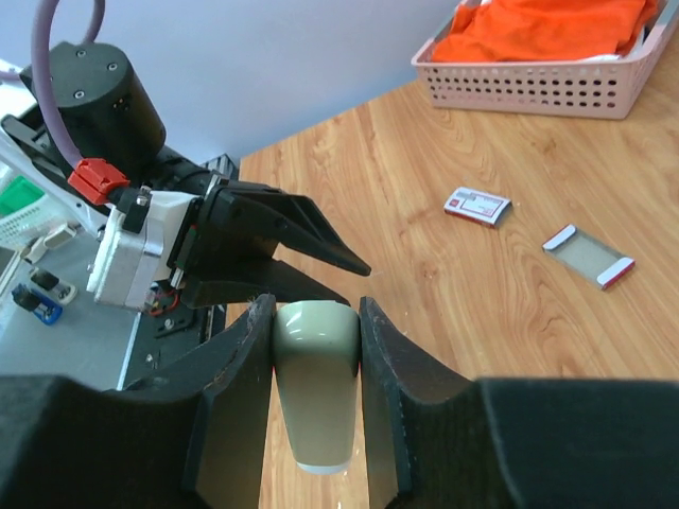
Depth to the pink basket seen at (530, 80), please. In centimeters, please. Round it. Spell it out. Answer: fifty-one centimetres
Depth to pixel (561, 188), please. In centimeters, please. Round it. Spell it out. Answer: forty-seven centimetres
Depth to pixel (172, 174), please. In centimeters, please. Round it. Spell it out. Answer: twenty-nine centimetres
Depth to the white box seen at (477, 205), please. In centimeters, please. Round it. Spell it out. Answer: forty-eight centimetres
Depth to pixel (438, 122), please. In centimeters, please. Round it. Spell it out. Answer: sixty-three centimetres
